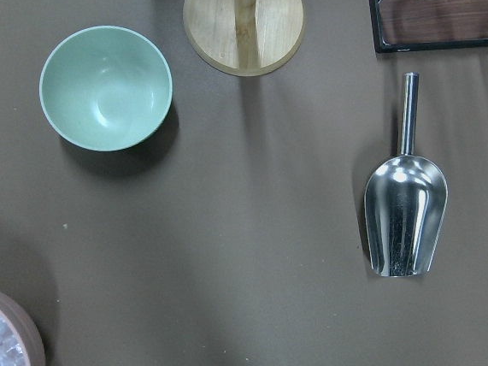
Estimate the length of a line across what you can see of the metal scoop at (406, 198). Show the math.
True size ~ 23.3 cm
Endpoints: (406, 73), (406, 275)
Size in the image = 275 - 73 = 202 px
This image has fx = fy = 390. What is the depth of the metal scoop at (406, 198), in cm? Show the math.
Distance = focal length * true size / size in the image = 390 * 23.3 / 202 = 45.0 cm
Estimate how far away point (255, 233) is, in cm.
46.6
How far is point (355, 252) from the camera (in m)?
0.474
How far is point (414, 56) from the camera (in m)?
0.508
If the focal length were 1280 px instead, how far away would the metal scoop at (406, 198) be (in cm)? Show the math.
Distance = focal length * true size / size in the image = 1280 * 23.3 / 202 = 147.6 cm
